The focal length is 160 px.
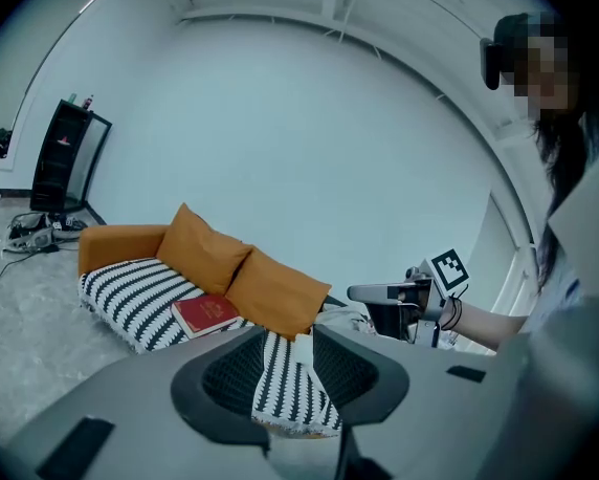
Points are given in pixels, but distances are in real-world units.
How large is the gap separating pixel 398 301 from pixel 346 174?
939 mm

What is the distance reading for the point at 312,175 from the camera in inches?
38.73

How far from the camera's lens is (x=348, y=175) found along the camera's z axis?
3.243 feet

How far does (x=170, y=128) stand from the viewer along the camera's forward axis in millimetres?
915

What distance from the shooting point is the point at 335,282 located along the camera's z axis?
3.404ft

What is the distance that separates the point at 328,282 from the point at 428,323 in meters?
0.858

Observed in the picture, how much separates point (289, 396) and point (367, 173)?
1267 millimetres

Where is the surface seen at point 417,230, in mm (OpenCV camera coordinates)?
(861, -81, 1036)

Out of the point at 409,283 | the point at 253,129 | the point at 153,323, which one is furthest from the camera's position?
the point at 253,129

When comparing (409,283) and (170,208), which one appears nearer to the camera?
(409,283)

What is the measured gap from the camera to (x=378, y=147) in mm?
981

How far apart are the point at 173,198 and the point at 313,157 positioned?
41.01 inches

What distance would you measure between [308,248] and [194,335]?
0.771 m

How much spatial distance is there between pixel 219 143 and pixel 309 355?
1.403 metres

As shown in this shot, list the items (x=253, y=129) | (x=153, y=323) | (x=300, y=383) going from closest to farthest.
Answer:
(x=153, y=323)
(x=300, y=383)
(x=253, y=129)

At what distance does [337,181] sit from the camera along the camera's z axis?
3.245ft

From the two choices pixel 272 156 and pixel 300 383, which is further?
pixel 272 156

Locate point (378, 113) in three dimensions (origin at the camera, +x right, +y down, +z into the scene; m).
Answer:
(0.594, -0.934, 0.961)

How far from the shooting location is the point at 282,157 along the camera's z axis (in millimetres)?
976

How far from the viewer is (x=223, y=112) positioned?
0.934m

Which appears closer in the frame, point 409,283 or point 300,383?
point 409,283

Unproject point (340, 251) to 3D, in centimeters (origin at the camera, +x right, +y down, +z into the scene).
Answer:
(26.9, 7.0, 102.3)

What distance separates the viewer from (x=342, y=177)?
98.8 cm
